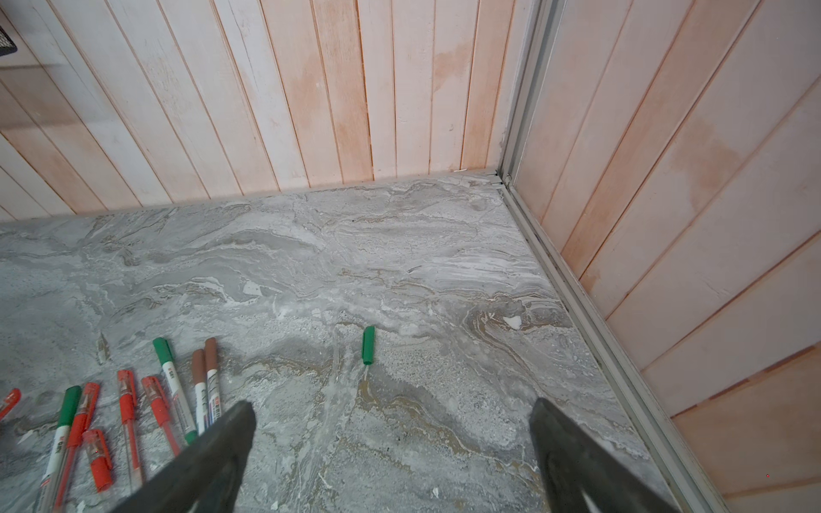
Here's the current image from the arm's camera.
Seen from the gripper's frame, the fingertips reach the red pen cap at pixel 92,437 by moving 11.9 in left, 8.0 in down and 4.8 in forward.
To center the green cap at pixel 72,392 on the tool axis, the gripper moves 13.9 in left and 7.5 in down.
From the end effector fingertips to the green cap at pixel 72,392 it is 17.0 in.
